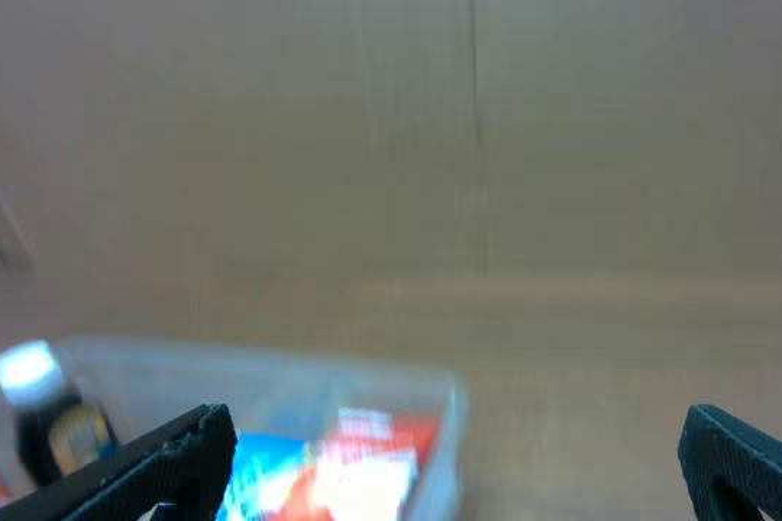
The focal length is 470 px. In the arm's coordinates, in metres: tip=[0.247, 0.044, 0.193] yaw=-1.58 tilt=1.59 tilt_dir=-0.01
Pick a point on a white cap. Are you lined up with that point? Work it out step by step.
White cap: pixel (28, 371)
Going straight down, the gripper lands: below the image
Error right in the image ≈ -0.288 m
Error up in the image ≈ 0.176 m
Image right, in the arm's axes = (cos(yaw), sin(yaw)) = (cos(-1.58), sin(-1.58)) = (-0.009, -1.000)
Image up, in the arm's axes = (-sin(yaw), cos(yaw)) = (1.000, -0.009)
Move = error right × image right + error up × image up = -0.288 × (-0.009, -1.000) + 0.176 × (1.000, -0.009) = (0.179, 0.286) m
New position = tip + move = (0.247, 0.044) + (0.179, 0.286) = (0.426, 0.330) m
Length of the move = √(0.179² + 0.286²) = 0.337 m
Lined up (within 0.02 m)? 0.337 ≥ 0.02, so no
